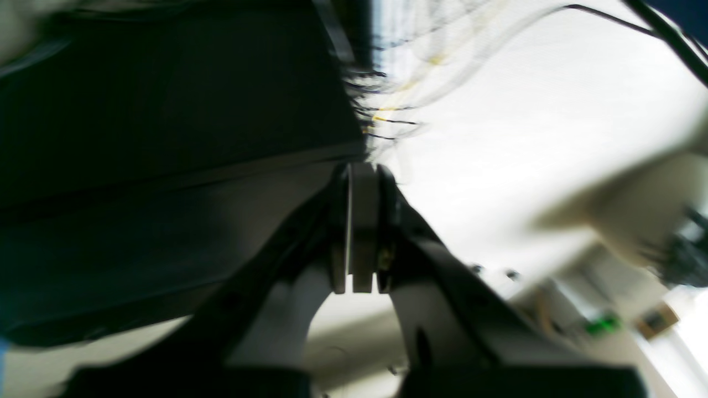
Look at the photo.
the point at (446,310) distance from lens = 6 cm
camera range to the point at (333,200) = 10 cm
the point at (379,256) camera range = 10 cm
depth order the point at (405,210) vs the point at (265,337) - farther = The point at (405,210)
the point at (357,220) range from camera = 9 cm
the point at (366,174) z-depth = 10 cm
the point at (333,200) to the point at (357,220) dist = 1 cm
